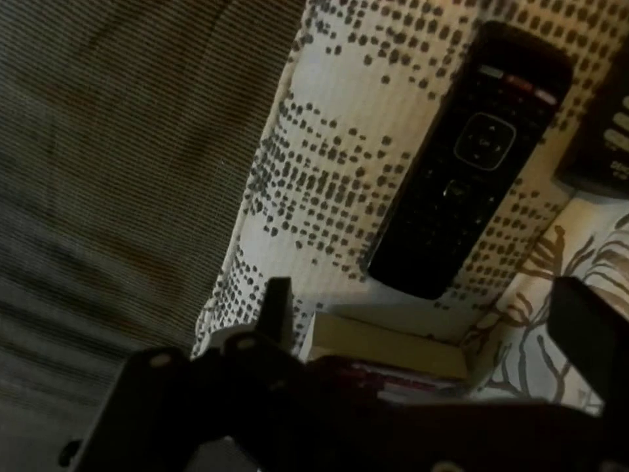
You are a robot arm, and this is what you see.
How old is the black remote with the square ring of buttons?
Can't tell from the photo.
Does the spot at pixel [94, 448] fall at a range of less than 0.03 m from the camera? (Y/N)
N
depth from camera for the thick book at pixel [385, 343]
0.311 m
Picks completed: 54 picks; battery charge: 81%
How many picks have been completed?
54 picks have been completed.
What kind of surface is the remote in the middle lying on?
It is lying on a pale fabric with a pattern of dark spots.
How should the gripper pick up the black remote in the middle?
Grip it gently across its narrow sides, keeping clear of the buttons.
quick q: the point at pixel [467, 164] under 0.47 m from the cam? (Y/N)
Y
